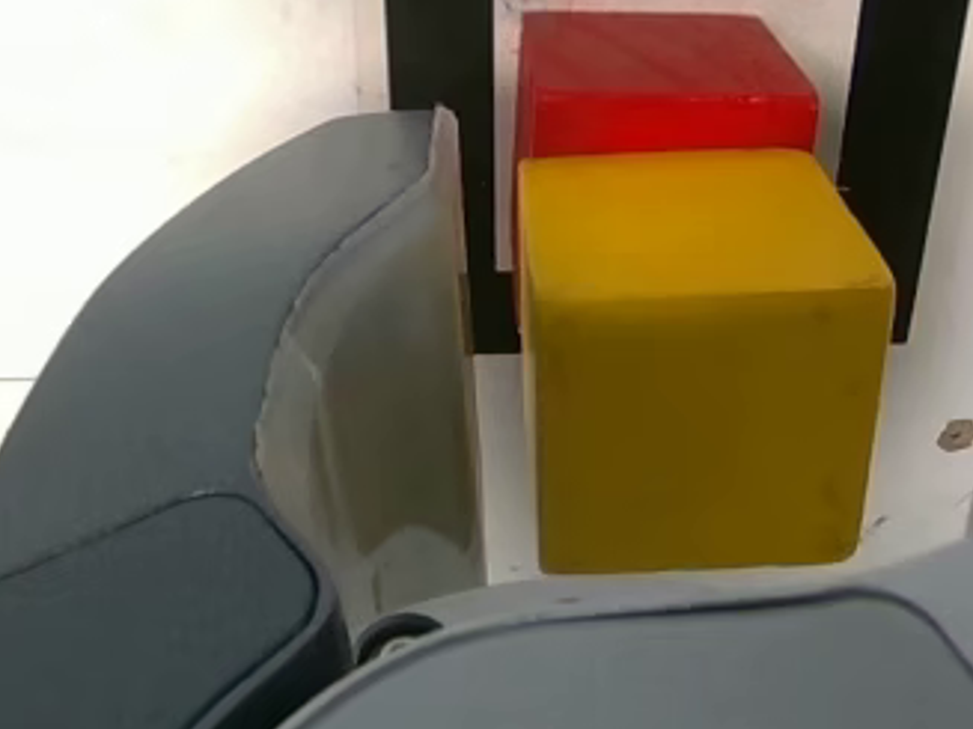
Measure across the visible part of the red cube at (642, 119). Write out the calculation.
Physical size ≈ 4.2 cm
Edge pixels: (519, 119), (816, 119)
Size in pixels = 816 - 519 = 297 px
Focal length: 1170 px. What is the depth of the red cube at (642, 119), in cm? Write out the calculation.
Depth = focal length * physical size / size in pixels = 1170 * 4.2 / 297 = 16.5 cm
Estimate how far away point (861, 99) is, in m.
0.20
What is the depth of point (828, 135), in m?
0.20
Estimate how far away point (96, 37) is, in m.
0.20
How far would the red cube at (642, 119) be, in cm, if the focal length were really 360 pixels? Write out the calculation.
Depth = focal length * physical size / size in pixels = 360 * 4.2 / 297 = 5.1 cm
